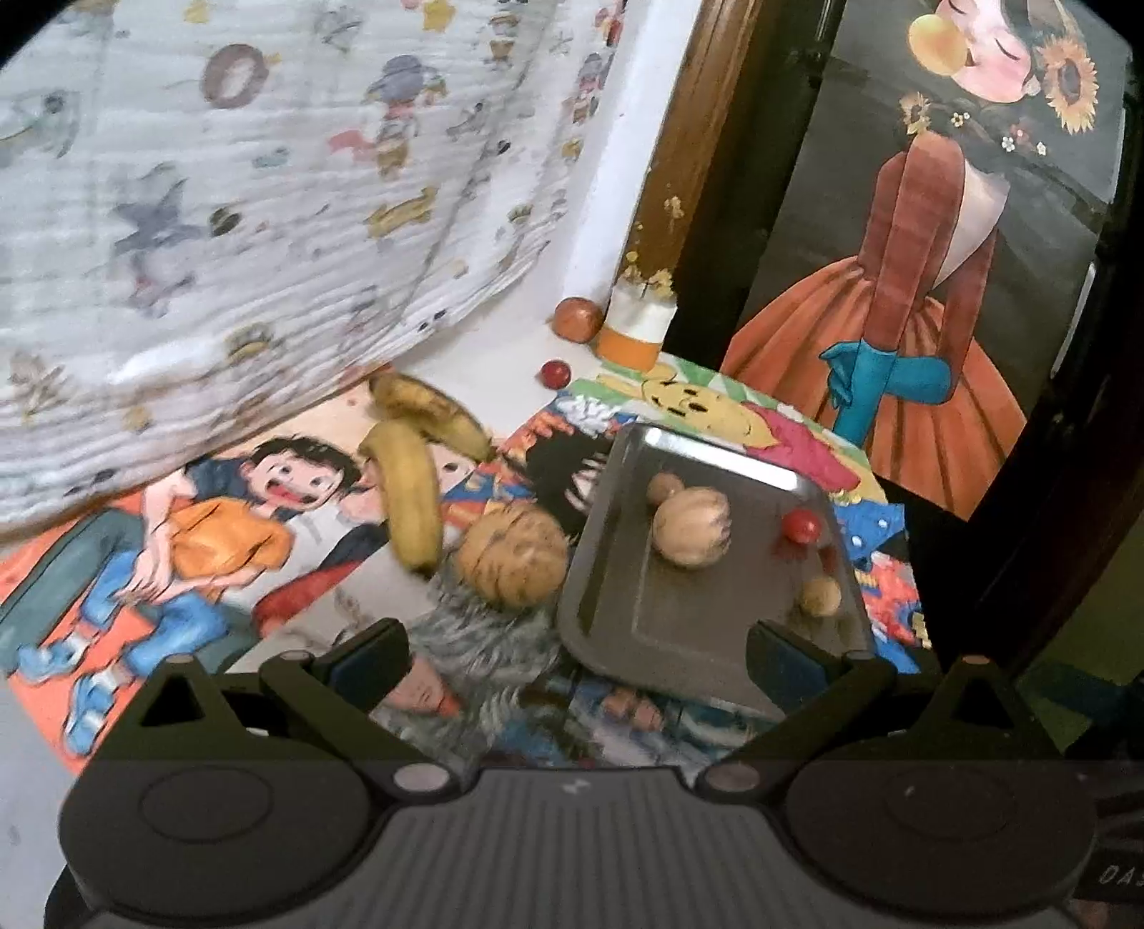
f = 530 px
Query: If a sensor reports each object's distance from the lens in meters, which reading would be lower, the apple or the small brown fruit at (819,597)?
Result: The small brown fruit
Query: Reading the picture downward from its upper edge, which comes last, the apple or the striped round melon?
Result: The striped round melon
Query: If only the right half of the picture were kept, would the red tomato at (800,527) be cropped out?
Result: No
Query: Turn the picture upside down. Is the apple now to the left or right of the small brown fruit at (819,597)?
Result: Right
Query: Which of the red tomato at (800,527) or the apple would a ball rolled straight from the camera at constant speed hit first, if aimed at each in turn?
Result: The red tomato
Query: Which way does the small brown fruit at (819,597) slide in the picture if it's pulled away from the small red fruit at (554,372), right or left?
Result: Right
